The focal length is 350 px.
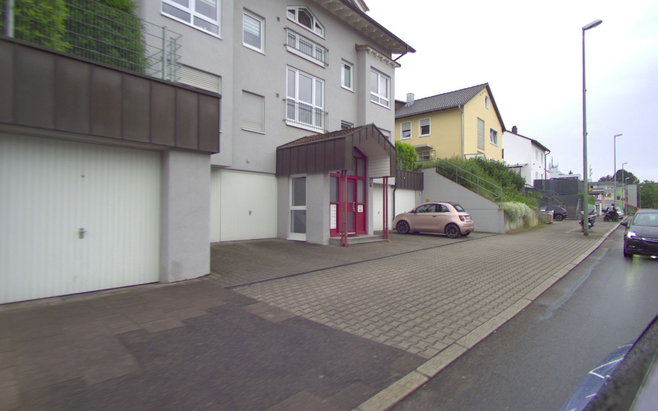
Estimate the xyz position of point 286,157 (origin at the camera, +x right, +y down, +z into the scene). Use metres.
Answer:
(-1.56, -1.67, 12.56)

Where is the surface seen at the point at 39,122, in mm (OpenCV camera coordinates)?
(-3975, -1099, 4672)

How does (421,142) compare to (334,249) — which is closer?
(334,249)

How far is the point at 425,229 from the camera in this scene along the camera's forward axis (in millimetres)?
15641

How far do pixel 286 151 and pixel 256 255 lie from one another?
478 centimetres

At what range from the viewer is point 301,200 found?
14.0 metres

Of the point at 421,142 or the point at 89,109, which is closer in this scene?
the point at 89,109

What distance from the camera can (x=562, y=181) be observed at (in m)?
44.0

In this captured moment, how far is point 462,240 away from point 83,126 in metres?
12.3

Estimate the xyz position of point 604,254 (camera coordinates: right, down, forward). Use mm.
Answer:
(8487, 1451, 10796)

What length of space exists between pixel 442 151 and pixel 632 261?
19.0 metres

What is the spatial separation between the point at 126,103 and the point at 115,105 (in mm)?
169

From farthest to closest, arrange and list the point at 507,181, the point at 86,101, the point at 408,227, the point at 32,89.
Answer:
the point at 507,181
the point at 408,227
the point at 86,101
the point at 32,89

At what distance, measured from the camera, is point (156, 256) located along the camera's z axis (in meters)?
6.26

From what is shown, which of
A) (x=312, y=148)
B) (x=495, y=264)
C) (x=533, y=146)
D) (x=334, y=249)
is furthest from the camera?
(x=533, y=146)

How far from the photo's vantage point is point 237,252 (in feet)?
30.0

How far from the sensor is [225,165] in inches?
423

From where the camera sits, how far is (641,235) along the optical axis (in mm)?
10685

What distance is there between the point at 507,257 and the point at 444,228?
5.74m

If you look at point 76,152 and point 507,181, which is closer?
point 76,152

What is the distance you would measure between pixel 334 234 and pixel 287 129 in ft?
14.4

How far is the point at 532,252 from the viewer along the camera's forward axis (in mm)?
10571

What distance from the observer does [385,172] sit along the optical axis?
12.9 meters
